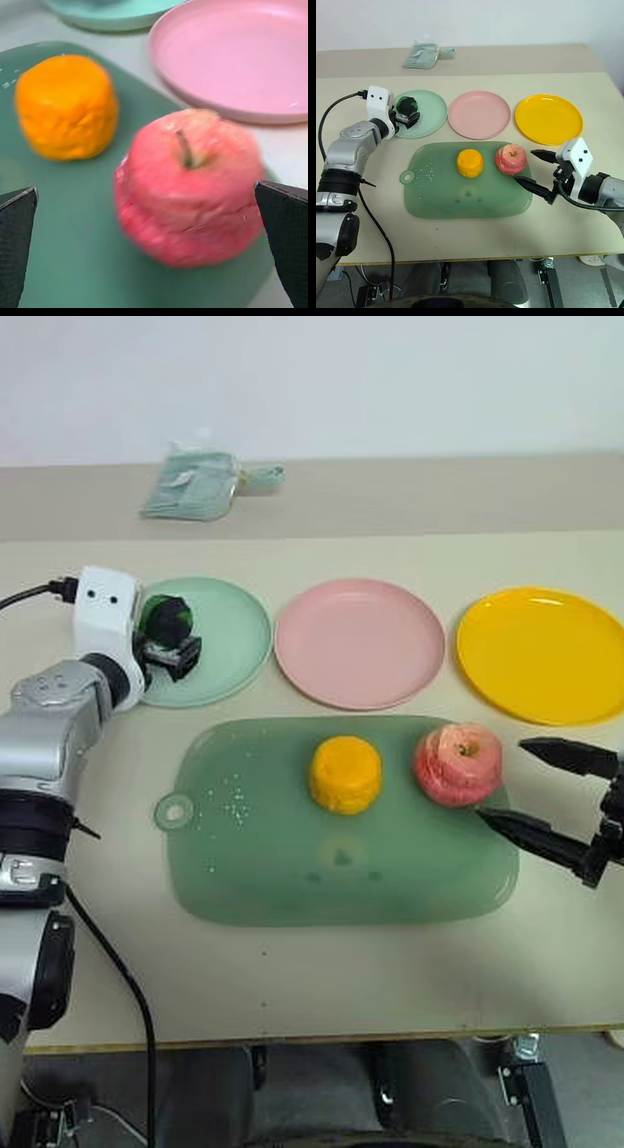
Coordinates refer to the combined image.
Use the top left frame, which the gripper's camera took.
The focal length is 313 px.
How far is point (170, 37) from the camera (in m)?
0.32
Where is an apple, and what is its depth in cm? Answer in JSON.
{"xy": [191, 185], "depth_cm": 12.9}
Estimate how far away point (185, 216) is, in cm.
13.4
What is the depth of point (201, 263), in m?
0.15
